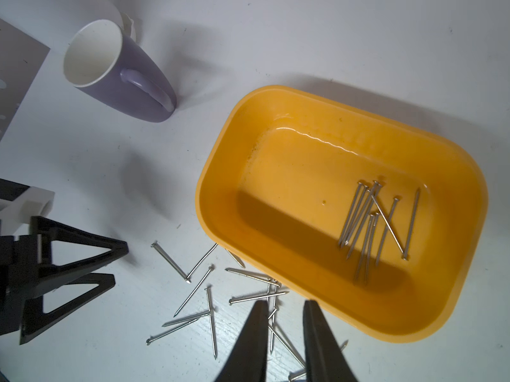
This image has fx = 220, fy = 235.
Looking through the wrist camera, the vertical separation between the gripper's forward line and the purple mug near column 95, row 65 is 10 cm up.
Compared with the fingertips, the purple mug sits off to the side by 23 cm to the left.
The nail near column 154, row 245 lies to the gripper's left.
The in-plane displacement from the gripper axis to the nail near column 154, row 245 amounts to 18 cm to the left and 11 cm down.
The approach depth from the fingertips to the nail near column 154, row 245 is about 16 cm.
